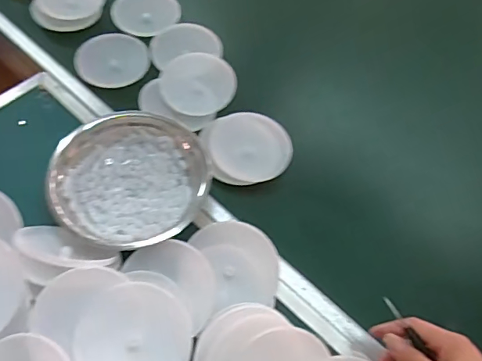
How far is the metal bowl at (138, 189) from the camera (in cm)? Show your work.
Edges: (45, 180), (211, 180)
True span: about 20.4 cm
Apparent span = 211 - 45 = 166 px
Focal length: about 460 px
Depth = focal length * true span / apparent span = 460 * 20.4 / 166 = 56.5 cm
